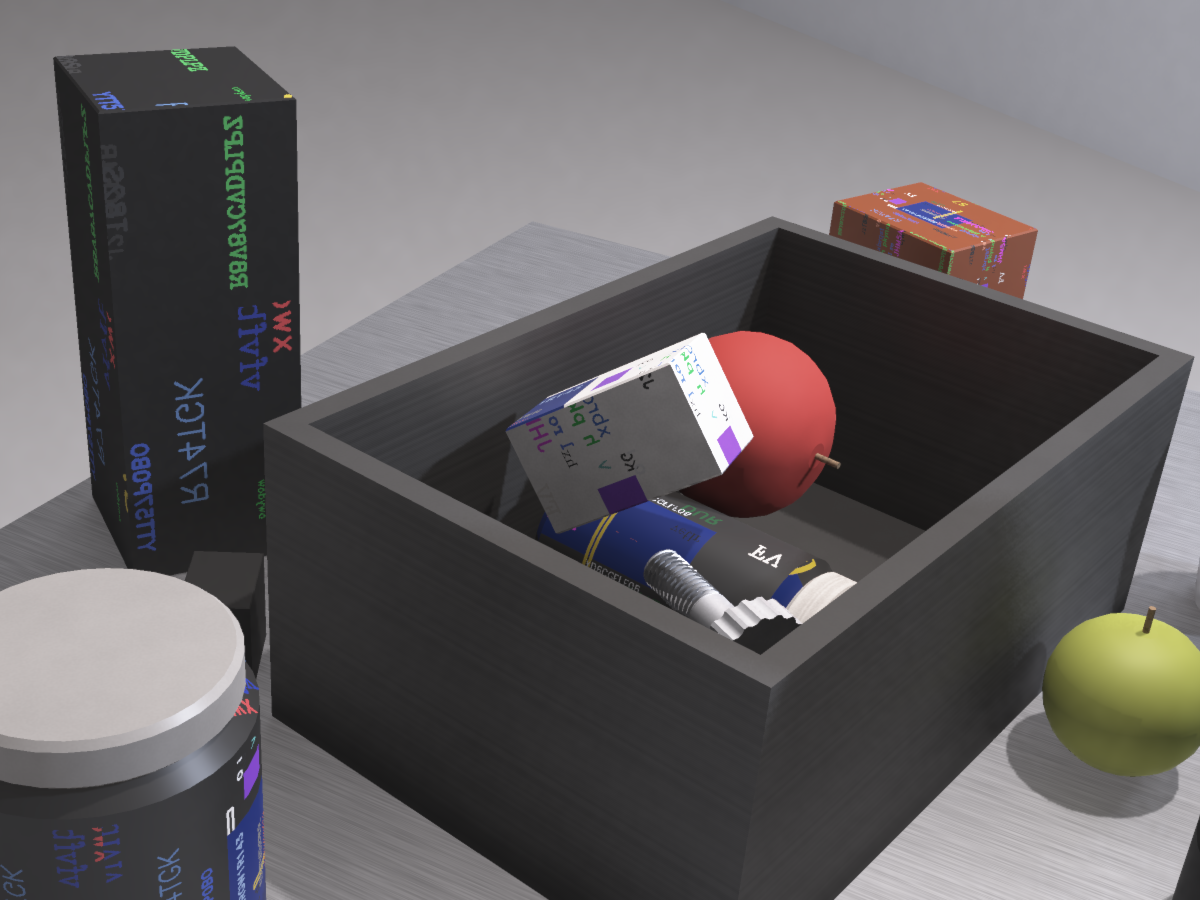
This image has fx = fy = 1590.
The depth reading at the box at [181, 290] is 59.6 centimeters.
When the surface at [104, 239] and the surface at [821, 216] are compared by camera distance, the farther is the surface at [821, 216].
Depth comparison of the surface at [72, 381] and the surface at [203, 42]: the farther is the surface at [203, 42].
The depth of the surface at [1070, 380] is 65.2 centimeters.
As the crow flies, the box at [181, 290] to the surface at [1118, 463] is 35.6 centimeters.
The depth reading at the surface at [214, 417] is 62.7 centimeters.
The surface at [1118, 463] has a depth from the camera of 59.5 centimeters.
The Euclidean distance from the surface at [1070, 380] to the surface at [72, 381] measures 196.2 centimeters.
